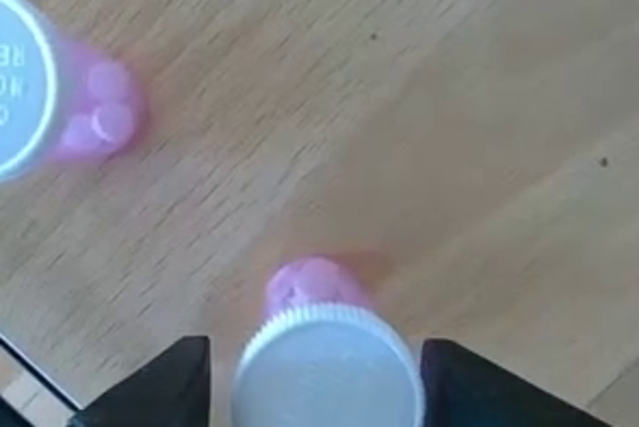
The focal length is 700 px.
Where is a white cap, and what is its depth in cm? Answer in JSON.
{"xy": [330, 386], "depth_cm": 9.3}
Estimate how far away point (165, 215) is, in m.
0.153
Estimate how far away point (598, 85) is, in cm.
14.6
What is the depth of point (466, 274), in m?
0.153
